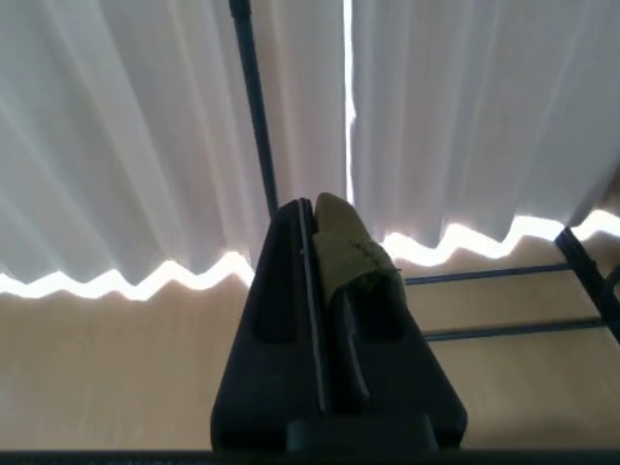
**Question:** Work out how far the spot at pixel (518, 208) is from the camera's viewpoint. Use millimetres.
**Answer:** Approximately 1162 mm.

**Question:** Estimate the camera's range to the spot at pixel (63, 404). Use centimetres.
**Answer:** The spot at pixel (63, 404) sits about 102.9 cm away.

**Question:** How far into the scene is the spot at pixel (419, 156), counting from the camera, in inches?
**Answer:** Estimated at 40.0 in.

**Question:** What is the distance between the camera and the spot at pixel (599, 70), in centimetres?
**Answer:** It's 88.9 cm away.

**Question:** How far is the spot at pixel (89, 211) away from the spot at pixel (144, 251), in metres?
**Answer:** Best guess: 0.200 m.

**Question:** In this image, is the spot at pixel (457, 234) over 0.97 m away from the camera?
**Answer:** Yep.

